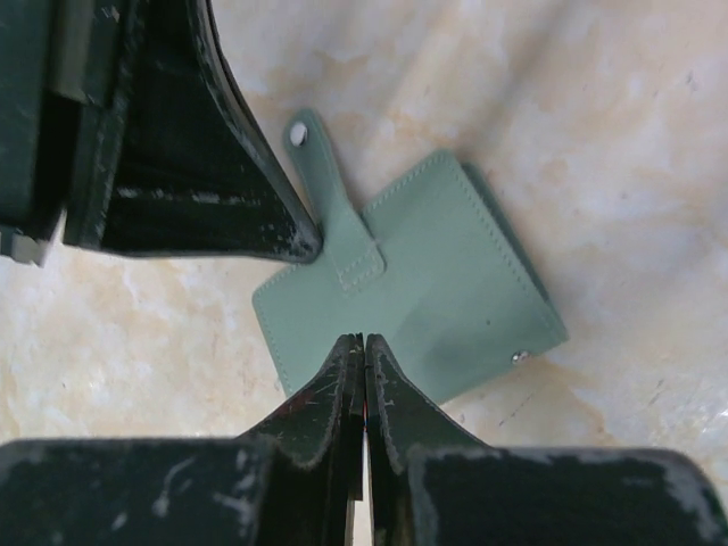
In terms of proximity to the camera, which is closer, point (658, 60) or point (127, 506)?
point (127, 506)

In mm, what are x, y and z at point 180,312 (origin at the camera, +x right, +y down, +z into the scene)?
(-91, 19, 245)

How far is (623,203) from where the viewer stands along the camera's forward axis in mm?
162

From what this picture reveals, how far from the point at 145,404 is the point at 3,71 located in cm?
18.7

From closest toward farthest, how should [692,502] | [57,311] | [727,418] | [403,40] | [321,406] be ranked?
1. [692,502]
2. [321,406]
3. [727,418]
4. [403,40]
5. [57,311]

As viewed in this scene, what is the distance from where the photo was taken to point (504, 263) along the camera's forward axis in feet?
0.53

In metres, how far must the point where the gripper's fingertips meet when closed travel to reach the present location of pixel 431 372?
0.04

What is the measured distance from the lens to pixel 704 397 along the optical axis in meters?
0.15

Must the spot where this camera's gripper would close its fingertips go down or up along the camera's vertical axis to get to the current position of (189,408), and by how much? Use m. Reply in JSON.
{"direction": "down", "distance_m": 0.045}

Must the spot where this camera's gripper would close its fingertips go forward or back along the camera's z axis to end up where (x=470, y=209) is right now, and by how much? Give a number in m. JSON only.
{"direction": "forward", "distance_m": 0.021}

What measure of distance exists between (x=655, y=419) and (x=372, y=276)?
107mm

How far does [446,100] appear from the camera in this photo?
18.8cm

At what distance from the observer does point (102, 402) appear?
268 millimetres

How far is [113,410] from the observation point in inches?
10.43

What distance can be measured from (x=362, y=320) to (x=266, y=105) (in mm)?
109

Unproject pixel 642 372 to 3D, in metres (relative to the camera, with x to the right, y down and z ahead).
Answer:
(0.092, 0.033, 0.159)

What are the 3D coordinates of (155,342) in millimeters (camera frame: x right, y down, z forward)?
(-106, 36, 252)

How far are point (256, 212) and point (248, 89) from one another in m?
0.08

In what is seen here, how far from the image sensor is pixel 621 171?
0.16 metres

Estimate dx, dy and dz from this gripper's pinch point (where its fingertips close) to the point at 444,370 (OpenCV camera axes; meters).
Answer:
(0.028, 0.012, 0.021)

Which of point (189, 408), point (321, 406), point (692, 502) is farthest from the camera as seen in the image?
point (189, 408)

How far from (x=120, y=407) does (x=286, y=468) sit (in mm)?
262

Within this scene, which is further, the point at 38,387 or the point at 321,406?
the point at 38,387

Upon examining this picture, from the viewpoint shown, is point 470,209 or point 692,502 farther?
point 470,209

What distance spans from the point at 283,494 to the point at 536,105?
0.17 m

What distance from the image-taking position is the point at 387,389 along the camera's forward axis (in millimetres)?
98

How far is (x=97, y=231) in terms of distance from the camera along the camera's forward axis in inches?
5.72
